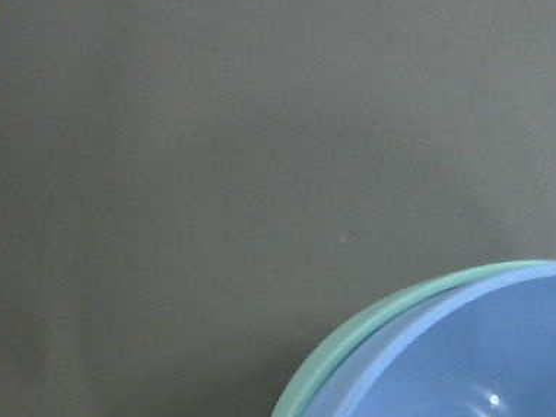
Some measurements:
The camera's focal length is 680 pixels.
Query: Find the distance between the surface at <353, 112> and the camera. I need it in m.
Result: 0.245 metres
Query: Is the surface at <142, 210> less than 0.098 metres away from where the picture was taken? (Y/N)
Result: N
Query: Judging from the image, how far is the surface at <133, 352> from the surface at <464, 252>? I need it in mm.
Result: 124 millimetres
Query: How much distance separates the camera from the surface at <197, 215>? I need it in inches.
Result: 9.1 inches
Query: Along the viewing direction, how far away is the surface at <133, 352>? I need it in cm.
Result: 22.6 centimetres
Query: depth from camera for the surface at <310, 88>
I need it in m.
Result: 0.242 metres
